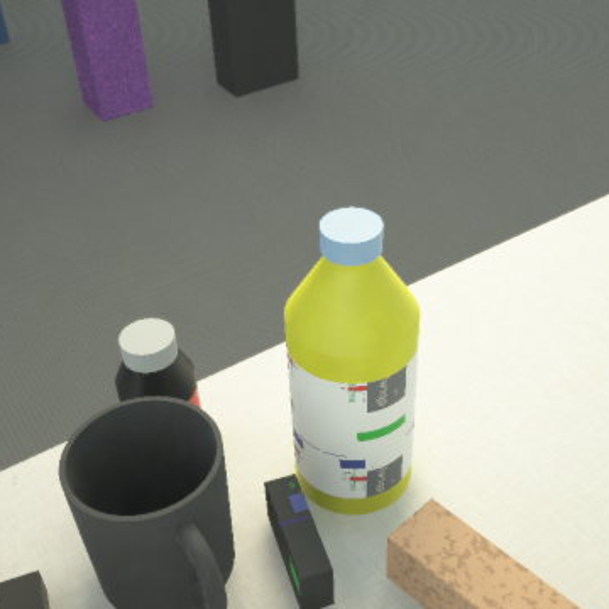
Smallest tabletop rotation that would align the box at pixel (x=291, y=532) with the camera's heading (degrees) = 15
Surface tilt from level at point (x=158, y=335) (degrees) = 0
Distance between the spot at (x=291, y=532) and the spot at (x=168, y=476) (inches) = 3
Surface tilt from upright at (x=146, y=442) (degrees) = 2
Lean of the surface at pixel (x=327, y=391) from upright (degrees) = 0
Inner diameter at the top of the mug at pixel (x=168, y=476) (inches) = 3
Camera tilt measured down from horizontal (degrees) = 39
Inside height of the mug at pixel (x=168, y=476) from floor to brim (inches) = 3
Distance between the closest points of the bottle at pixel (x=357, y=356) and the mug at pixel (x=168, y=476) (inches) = 2
